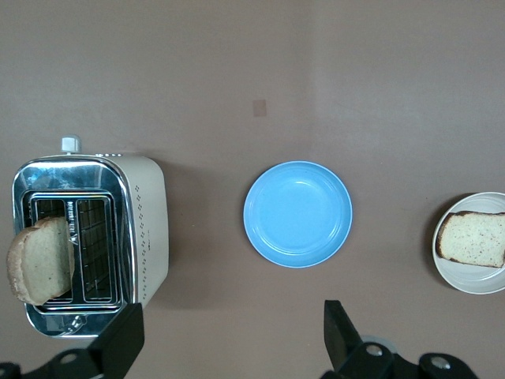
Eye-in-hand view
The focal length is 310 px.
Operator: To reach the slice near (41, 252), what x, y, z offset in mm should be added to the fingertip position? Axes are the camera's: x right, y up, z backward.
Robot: (-254, -11, -210)
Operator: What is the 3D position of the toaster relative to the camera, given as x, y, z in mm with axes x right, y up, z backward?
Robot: (-186, -3, -388)
